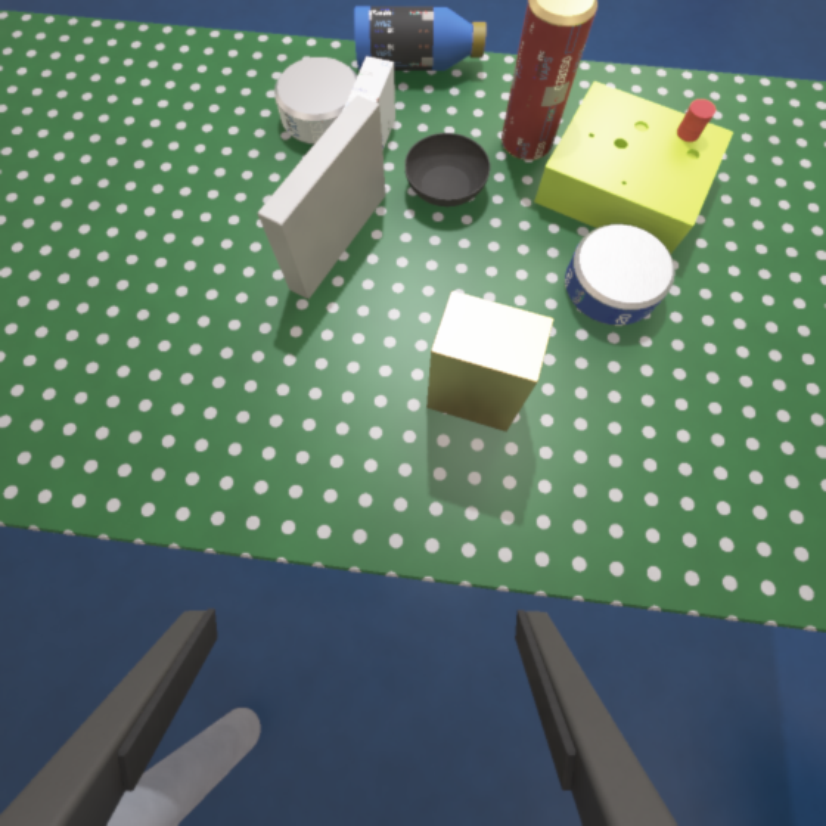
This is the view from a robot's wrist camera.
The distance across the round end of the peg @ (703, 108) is 0.02m.
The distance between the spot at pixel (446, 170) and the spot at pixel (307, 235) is 0.18m.
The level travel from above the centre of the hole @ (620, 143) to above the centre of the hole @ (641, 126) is 0.03m.
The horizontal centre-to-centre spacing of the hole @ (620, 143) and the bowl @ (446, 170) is 0.16m.
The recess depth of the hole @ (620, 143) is 0.01m.
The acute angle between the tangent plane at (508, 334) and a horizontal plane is 0 deg.
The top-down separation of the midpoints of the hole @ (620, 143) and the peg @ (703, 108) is 0.06m.
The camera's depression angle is 71 deg.
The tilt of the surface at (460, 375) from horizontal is 90 deg.
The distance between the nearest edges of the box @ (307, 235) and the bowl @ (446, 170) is 0.02m.
